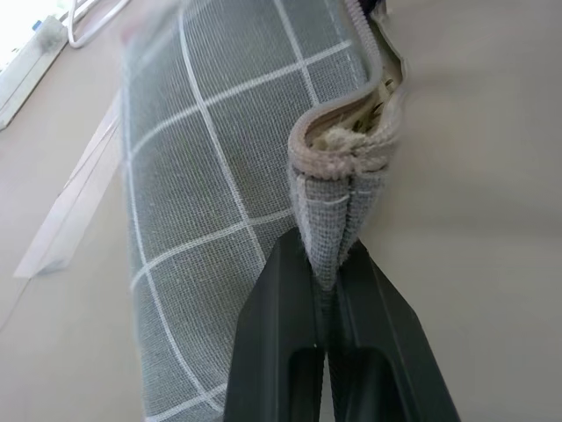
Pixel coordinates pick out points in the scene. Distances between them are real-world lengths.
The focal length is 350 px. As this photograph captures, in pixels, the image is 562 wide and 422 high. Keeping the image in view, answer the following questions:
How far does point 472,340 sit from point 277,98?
0.282ft

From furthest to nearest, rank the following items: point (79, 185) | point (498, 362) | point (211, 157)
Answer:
1. point (79, 185)
2. point (211, 157)
3. point (498, 362)

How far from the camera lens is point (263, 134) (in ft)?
0.339

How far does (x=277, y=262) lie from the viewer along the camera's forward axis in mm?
71

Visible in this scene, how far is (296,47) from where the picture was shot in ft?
0.337

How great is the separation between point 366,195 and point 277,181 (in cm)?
4.1

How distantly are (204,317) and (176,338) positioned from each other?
0.036 feet

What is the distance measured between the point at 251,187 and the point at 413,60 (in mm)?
99

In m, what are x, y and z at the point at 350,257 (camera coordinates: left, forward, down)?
(-0.014, 0.073, 0.009)

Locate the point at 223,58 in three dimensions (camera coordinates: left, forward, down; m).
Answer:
(0.019, 0.109, -0.049)

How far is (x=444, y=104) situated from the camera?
0.428 ft

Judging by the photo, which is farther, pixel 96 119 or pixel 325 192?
pixel 96 119

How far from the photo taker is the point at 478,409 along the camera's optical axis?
83mm

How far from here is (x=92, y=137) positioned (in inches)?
10.47

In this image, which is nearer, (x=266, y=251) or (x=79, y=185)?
(x=266, y=251)

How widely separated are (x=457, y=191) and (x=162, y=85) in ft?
0.344

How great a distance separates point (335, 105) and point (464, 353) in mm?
71

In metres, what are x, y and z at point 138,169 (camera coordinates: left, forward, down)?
(0.049, 0.117, -0.015)

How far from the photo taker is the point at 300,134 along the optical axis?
0.069m

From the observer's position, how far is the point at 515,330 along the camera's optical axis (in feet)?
0.288

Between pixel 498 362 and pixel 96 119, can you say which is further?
pixel 96 119

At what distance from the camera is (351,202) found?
0.065 m

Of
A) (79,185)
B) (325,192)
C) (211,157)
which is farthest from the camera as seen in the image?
(79,185)
